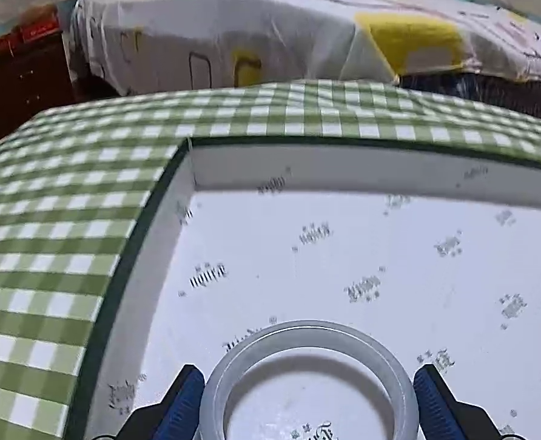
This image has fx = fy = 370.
1. camera distance: the point at [364, 377] less than the point at [114, 111]? Write 1 for yes and 0 for no.
1
2. camera distance: the point at [358, 424] less than the point at [339, 275]? Write 1 for yes and 0 for no.
1
3. camera distance: the point at [469, 383] less than the point at [270, 65]? Write 1 for yes and 0 for no.
1
4. The point at [270, 65] to the point at [339, 275], how far?
47.1 centimeters
5. For the log: distance between the point at [469, 383] and the point at [114, 111]?
35.8 centimeters
6. Tell me the distance from the viewpoint to the point at [227, 371].
12.0 centimeters
7. The point at [227, 371] to the point at [358, 424], how far?
5.1 centimeters
